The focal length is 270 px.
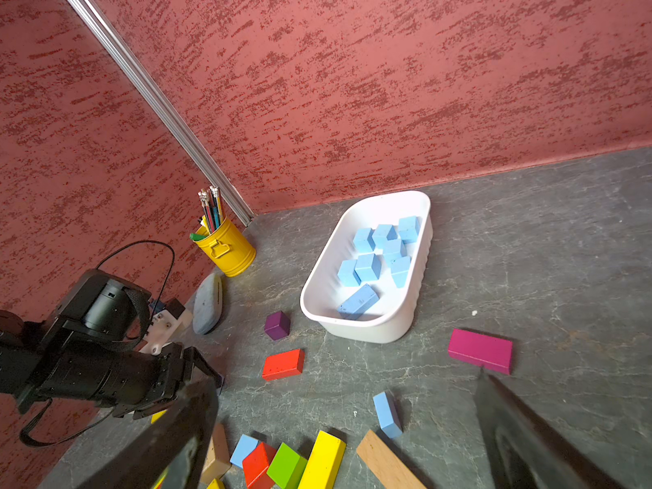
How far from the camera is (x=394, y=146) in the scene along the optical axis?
21.74 inches

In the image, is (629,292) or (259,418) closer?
(629,292)

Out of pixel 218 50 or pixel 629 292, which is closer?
pixel 629 292

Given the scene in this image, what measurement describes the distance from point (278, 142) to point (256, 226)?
257 millimetres

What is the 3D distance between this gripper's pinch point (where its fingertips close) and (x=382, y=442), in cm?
22.9

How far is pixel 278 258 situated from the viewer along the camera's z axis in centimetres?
64.8

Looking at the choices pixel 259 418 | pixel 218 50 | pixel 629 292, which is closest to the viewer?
pixel 629 292

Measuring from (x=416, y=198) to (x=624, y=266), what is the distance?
260 millimetres

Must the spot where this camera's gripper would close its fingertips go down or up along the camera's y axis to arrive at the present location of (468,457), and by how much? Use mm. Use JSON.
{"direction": "down", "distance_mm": 131}

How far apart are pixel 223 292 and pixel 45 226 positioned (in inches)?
14.12

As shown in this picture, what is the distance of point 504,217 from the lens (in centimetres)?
40.5

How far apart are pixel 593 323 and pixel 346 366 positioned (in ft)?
0.905

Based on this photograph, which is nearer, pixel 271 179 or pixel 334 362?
pixel 334 362

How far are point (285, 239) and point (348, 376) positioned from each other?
0.398 metres

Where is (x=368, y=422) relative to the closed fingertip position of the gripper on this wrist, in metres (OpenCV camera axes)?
(0.042, 0.136, 0.211)

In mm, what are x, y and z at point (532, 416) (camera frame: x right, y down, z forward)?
(56, 43, 71)

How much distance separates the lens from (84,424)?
0.626 meters

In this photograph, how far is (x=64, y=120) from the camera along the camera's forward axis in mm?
609

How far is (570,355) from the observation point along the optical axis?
25.4 cm

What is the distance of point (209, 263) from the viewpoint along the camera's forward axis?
0.858 metres

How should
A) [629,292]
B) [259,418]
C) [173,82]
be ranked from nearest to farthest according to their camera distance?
1. [629,292]
2. [259,418]
3. [173,82]

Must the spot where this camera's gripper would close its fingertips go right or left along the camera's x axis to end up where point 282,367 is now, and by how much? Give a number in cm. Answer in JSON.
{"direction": "left", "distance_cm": 6.8}

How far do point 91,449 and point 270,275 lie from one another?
404 mm

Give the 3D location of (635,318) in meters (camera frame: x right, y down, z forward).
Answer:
(0.300, 0.066, 0.247)

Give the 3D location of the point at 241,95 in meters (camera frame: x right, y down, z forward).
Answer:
(-0.190, -0.315, 0.631)

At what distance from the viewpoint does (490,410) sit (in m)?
0.085

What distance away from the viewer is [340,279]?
1.514 feet
